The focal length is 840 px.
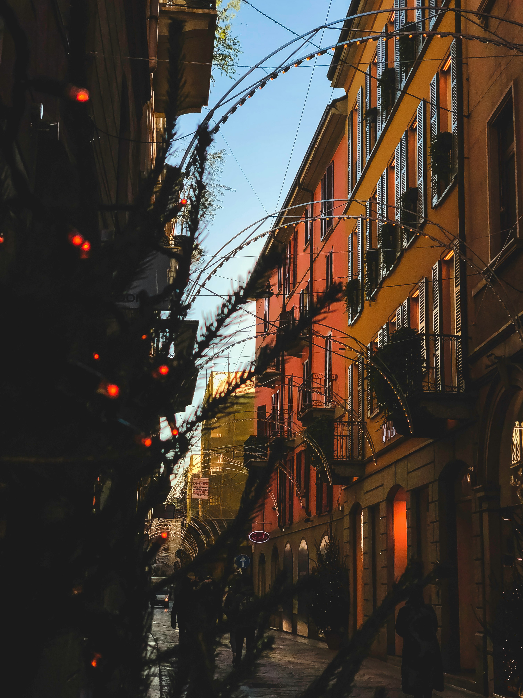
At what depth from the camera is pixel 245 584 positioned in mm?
10117

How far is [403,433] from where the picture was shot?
53.8ft

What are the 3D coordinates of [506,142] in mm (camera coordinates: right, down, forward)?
(4046, -3408, 13906)

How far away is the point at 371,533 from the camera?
22.4 metres

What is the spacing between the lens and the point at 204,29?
13539 millimetres

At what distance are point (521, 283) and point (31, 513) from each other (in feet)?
37.9

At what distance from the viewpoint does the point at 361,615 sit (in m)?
23.3

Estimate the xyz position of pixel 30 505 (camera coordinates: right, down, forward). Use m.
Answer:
(-0.46, 0.31, 1.67)

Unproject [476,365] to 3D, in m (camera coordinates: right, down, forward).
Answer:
(3.74, 0.28, 14.60)

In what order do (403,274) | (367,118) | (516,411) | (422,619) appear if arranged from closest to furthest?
(422,619), (516,411), (403,274), (367,118)

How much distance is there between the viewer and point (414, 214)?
40.3 feet

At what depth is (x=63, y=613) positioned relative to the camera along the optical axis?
164cm

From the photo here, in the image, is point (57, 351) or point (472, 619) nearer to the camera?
point (57, 351)

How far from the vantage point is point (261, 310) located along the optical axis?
46938 millimetres

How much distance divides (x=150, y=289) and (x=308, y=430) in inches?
949

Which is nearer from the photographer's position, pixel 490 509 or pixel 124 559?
pixel 124 559

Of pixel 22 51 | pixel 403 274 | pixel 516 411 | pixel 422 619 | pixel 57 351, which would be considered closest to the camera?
pixel 57 351

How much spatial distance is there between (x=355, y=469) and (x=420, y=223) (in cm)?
879

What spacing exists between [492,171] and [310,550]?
816 inches

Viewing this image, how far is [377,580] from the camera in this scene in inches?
852

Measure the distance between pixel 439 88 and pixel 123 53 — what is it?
8536mm

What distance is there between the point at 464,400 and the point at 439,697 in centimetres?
490

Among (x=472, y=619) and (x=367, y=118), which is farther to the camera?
(x=367, y=118)
